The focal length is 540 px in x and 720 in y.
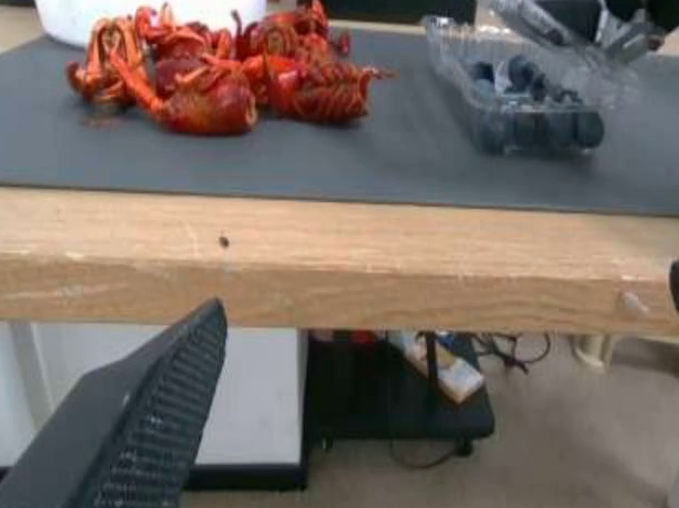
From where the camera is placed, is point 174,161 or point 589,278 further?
point 174,161

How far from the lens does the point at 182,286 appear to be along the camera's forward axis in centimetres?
21.3

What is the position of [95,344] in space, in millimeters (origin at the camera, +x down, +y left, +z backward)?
(124, 442, -1033)

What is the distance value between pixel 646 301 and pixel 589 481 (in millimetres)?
1102

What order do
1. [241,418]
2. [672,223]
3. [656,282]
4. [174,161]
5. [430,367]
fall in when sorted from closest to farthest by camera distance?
[656,282]
[672,223]
[174,161]
[241,418]
[430,367]

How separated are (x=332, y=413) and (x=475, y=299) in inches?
40.70

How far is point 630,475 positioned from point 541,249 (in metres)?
1.167

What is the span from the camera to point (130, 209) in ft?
0.795

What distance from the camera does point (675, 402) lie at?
52.99 inches

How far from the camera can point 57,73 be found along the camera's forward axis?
401 millimetres

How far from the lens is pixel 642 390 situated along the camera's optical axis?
1382mm

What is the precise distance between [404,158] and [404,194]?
0.128ft

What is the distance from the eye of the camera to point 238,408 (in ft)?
3.534

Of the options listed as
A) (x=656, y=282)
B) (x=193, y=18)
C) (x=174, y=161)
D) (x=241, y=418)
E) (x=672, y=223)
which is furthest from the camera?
(x=241, y=418)

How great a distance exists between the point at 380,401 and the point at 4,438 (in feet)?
2.442

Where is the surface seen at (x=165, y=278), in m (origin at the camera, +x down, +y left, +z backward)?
(0.007, 0.065, -0.211)

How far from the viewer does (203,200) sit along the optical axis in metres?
0.250

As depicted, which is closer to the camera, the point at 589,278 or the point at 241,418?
the point at 589,278

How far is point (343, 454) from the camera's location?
121.5 cm

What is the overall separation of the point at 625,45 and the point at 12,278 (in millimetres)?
299

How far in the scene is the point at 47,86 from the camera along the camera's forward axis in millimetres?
372

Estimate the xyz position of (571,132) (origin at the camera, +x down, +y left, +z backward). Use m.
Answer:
(-0.053, -0.135, -0.299)

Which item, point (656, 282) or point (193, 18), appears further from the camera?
point (193, 18)
